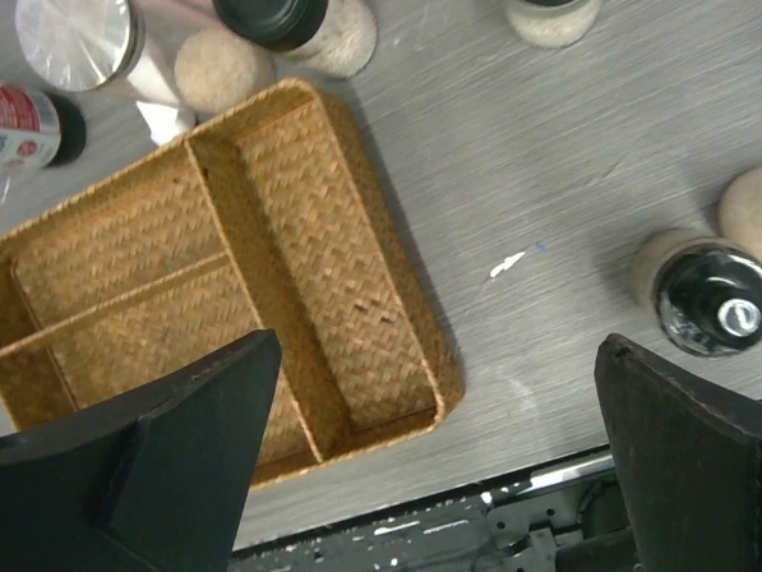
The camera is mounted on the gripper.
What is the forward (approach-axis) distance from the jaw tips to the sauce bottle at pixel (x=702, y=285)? 0.085 meters.
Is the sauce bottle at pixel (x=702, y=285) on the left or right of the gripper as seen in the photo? Right.
